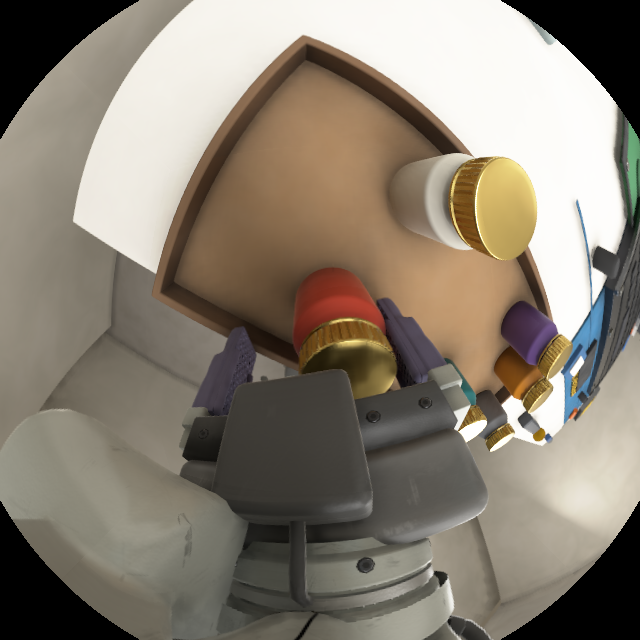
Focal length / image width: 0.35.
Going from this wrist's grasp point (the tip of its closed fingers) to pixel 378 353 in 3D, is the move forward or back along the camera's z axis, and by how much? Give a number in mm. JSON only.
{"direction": "back", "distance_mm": 65}

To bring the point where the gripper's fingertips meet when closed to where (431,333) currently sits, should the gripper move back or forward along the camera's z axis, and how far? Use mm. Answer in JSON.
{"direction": "forward", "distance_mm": 43}

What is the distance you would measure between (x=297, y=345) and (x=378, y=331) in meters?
0.047

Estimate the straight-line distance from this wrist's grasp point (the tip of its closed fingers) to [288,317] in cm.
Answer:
3.3

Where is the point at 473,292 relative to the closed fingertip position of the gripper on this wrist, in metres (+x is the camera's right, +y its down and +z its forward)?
(0.156, -0.034, 0.022)

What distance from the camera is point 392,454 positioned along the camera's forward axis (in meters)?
0.051

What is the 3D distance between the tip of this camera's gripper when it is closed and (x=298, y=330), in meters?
0.039

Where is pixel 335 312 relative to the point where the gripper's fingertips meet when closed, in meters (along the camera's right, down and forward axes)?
(0.013, -0.010, -0.048)

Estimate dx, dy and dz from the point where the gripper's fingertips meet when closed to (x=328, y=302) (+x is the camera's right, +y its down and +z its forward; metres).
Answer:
(0.010, -0.016, -0.045)

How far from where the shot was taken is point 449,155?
0.076m

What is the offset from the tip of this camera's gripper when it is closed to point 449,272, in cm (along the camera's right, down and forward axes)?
(11.9, -4.8, 1.1)

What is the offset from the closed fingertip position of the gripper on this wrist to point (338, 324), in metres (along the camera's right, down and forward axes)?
(0.014, -0.005, -0.059)

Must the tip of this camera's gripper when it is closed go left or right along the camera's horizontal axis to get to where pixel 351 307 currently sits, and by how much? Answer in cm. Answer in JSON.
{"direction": "right", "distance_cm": 2.1}

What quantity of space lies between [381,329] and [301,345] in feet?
0.147

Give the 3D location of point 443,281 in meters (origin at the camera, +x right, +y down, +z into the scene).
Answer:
(0.109, -0.034, 0.173)

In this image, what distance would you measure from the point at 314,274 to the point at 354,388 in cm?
8.5

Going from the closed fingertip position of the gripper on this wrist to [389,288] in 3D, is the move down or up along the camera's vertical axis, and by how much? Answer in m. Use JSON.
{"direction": "up", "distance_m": 0.032}

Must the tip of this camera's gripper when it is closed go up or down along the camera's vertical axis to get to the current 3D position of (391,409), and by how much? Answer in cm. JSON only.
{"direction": "down", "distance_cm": 2.2}

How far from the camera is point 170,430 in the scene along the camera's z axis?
917 mm

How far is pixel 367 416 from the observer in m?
0.064
